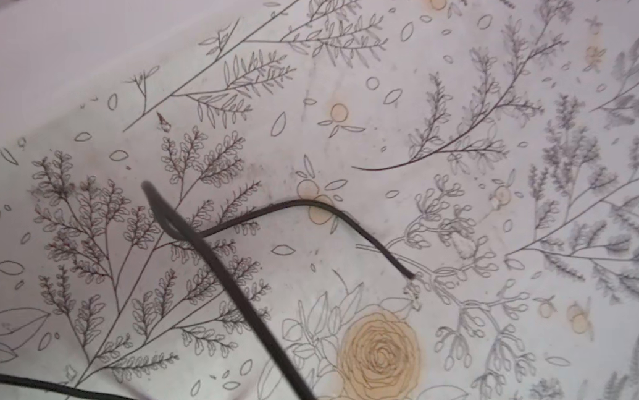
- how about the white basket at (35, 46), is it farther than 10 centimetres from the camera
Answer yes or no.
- no
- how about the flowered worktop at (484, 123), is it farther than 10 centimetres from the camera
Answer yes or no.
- yes
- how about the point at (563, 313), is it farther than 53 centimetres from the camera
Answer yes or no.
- no
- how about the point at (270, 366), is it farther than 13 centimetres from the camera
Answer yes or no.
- yes
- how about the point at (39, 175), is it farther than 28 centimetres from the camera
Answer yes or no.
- no
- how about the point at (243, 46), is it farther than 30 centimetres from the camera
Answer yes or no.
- no
